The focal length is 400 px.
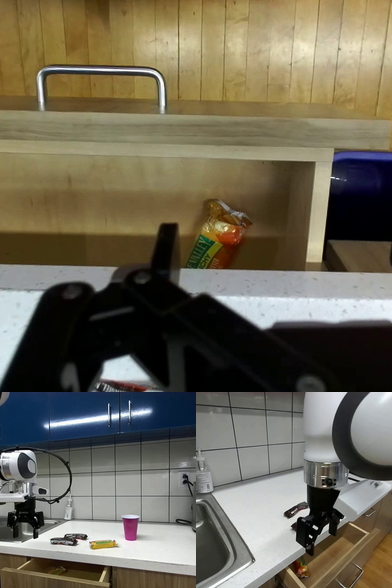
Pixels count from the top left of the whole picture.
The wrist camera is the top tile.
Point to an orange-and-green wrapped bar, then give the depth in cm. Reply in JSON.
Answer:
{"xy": [219, 234], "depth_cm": 37.4}

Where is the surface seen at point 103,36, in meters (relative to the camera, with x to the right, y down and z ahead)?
(-0.236, -0.404, 1.019)

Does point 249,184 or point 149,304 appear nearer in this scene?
point 149,304

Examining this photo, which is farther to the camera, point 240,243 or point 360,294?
point 240,243

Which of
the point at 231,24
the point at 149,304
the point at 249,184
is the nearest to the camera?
the point at 149,304

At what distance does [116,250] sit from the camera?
41.3 centimetres

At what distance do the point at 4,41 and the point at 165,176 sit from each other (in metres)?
0.881

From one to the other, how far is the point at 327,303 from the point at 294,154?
0.338 ft

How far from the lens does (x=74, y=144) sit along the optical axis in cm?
27.6

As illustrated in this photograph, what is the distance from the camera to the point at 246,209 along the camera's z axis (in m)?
0.394

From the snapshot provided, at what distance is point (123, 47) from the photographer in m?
1.023

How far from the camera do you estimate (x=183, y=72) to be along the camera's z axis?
3.384ft

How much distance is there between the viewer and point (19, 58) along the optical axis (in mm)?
1047

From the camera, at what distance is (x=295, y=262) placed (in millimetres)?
348

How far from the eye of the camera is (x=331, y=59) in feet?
3.279

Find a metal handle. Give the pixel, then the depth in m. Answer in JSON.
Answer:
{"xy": [102, 71], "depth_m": 0.328}

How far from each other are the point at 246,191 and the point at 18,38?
911mm

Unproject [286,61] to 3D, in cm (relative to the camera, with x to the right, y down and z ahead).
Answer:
(23.3, -34.4, 100.8)

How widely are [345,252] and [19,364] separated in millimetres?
356
